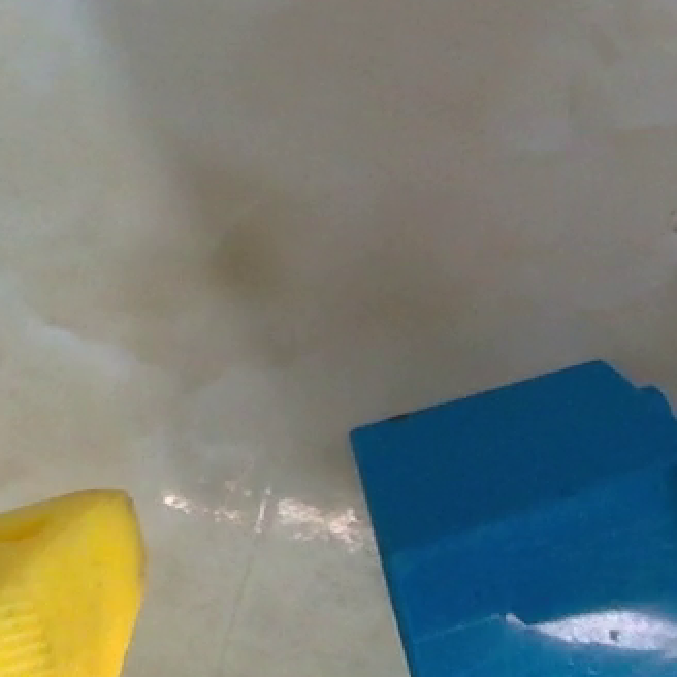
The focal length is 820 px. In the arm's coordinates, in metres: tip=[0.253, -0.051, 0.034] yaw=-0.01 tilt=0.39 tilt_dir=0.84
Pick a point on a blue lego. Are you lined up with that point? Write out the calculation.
Blue lego: pixel (545, 510)
Going straight down, the gripper lands at: (460, 536)
Gap right in the image ≈ 0.008 m
Gap up in the image ≈ 0.005 m
Image right, in the arm's axes = (cos(yaw), sin(yaw)) = (cos(-0.01), sin(-0.01)) = (1.000, -0.010)
Image up, in the arm's axes = (-sin(yaw), cos(yaw)) = (0.010, 1.000)
Move = gap right × image right + gap up × image up = 0.008 × (1.000, -0.010) + 0.005 × (0.010, 1.000) = (0.008, 0.005) m
New position = tip + move = (0.253, -0.051) + (0.008, 0.005) = (0.261, -0.046) m
Length of the move = √(0.008² + 0.005²) = 0.009 m
Lined up (within 0.02 m)? 0.009 < 0.02, so yes
